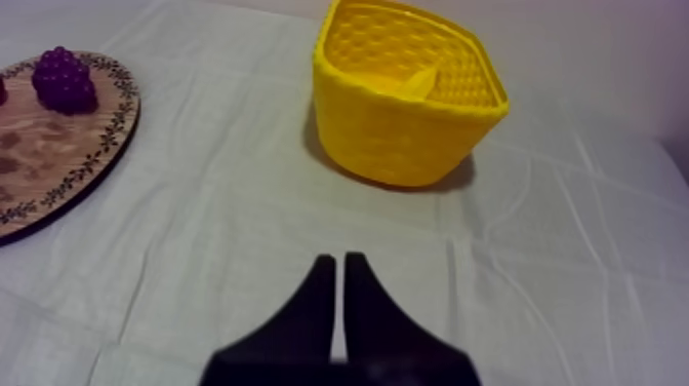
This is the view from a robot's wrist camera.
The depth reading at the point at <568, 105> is 618mm.
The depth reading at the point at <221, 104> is 406mm.
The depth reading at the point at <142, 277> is 258mm.
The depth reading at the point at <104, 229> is 273mm.
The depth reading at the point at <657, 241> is 432mm.
